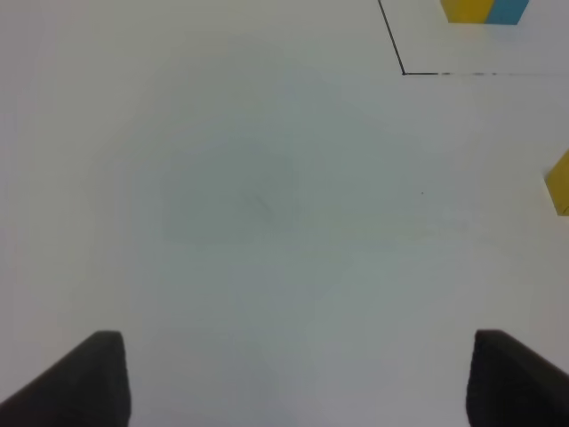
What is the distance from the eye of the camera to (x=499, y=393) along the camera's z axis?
0.105 meters

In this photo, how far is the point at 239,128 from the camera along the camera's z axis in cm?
46.7

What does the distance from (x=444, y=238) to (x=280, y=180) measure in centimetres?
13.6

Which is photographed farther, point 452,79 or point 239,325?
point 452,79

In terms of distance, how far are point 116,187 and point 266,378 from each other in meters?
0.189

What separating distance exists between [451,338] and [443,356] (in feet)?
0.048

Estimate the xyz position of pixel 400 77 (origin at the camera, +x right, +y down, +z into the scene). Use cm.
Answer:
(11.1, -12.6, 51.7)

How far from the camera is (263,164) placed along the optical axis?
44.7cm

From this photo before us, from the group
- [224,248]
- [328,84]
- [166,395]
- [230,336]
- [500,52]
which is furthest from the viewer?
[500,52]

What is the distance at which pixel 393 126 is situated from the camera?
0.481 m

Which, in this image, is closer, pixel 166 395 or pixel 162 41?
pixel 166 395

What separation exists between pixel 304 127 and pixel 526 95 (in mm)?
218

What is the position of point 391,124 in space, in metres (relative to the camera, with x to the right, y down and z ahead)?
(0.096, -0.077, 0.483)

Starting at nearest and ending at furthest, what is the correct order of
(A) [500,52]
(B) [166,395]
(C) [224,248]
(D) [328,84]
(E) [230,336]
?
1. (B) [166,395]
2. (E) [230,336]
3. (C) [224,248]
4. (D) [328,84]
5. (A) [500,52]

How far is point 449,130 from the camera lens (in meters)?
0.484

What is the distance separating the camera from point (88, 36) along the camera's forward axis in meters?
0.518

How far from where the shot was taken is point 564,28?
57.8cm

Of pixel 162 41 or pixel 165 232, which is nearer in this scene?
pixel 165 232

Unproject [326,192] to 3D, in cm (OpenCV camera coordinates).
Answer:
(3.5, -1.4, 43.5)

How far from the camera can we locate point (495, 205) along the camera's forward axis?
0.440 meters

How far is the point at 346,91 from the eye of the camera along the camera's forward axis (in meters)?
0.503

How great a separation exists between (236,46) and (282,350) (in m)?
0.305

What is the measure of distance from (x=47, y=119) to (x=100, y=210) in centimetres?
10.7
